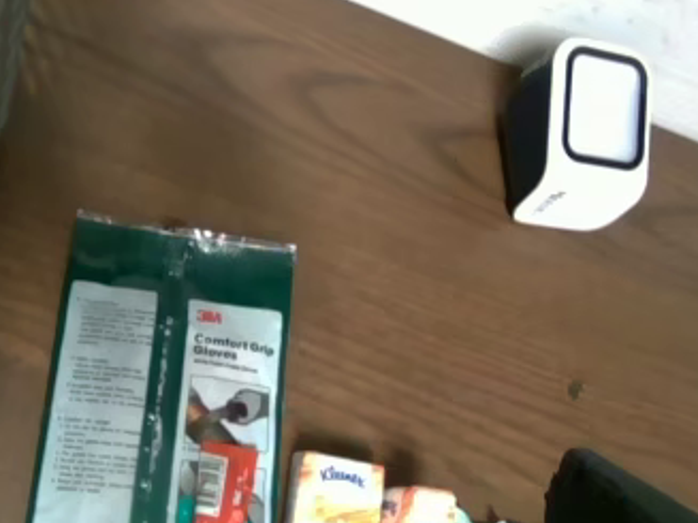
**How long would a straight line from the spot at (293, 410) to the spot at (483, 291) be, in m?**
0.174 m

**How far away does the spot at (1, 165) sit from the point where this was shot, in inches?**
15.9 in

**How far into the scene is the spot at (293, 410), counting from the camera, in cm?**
43.2 cm

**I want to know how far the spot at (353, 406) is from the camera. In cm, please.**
44.9 cm

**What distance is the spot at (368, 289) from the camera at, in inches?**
19.0 in

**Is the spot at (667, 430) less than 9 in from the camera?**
No

